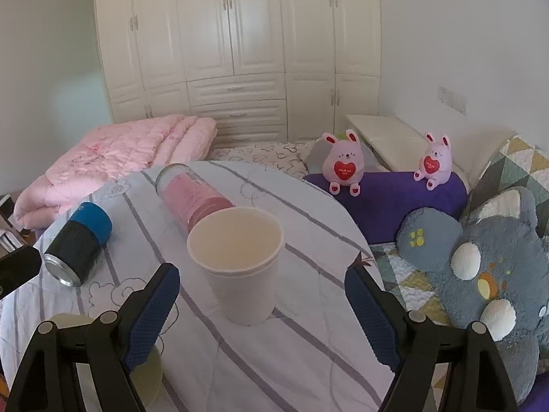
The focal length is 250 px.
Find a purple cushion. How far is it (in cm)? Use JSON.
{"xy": [388, 196], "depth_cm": 61.8}
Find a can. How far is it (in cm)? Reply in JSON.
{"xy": [71, 255], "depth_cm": 22.8}
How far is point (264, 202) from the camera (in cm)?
36.1
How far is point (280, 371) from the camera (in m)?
0.167
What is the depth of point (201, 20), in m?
1.455
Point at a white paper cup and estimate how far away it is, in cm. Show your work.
Pixel: (237, 245)
Edge pixels: (208, 283), (284, 240)
Apparent size = √((284 − 208)² + (283 − 240)²) = 87 px
Physical size ≈ 6.1 cm
Distance from the camera = focal length × physical size / apparent size = 250 × 6.1 / 87 = 17.5 cm
